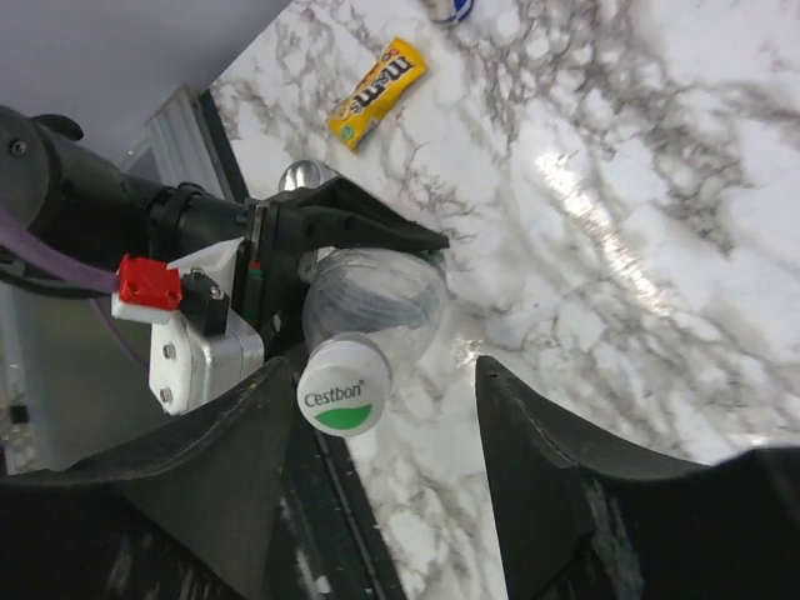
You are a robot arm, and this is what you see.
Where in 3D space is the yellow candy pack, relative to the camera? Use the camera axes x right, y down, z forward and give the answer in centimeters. (-0.1, -24.6, 50.7)
